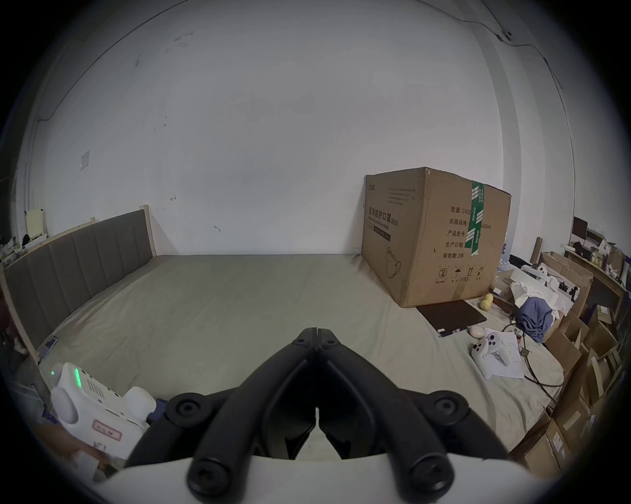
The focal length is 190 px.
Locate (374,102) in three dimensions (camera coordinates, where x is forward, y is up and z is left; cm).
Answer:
(87.2, 92.7, -36.6)

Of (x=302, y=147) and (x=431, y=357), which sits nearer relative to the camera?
(x=431, y=357)

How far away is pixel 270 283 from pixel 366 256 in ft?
1.916

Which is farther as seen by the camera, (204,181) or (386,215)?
(204,181)

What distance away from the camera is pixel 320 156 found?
3.249 ft

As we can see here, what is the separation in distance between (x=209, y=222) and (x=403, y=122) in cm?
139.8

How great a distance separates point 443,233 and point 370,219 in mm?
509

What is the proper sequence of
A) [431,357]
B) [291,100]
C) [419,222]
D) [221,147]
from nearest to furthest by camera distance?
[431,357]
[419,222]
[291,100]
[221,147]

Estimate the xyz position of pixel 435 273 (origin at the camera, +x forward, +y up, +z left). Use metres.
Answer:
(0.582, -0.077, -0.433)

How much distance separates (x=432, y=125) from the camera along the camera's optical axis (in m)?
0.913

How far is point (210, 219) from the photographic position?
1063 mm

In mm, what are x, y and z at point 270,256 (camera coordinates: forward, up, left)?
(1104, -22, 267)

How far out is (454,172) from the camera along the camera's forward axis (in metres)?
1.029

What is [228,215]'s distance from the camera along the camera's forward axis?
106.5 cm

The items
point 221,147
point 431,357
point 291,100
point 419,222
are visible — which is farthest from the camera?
point 221,147

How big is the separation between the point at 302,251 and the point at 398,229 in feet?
2.120

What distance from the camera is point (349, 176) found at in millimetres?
1039

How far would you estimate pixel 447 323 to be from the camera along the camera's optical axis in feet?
1.663

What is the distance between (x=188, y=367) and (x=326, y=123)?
1.250 m

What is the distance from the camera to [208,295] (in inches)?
25.83

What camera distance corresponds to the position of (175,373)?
0.309 metres

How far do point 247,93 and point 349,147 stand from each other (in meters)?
0.724
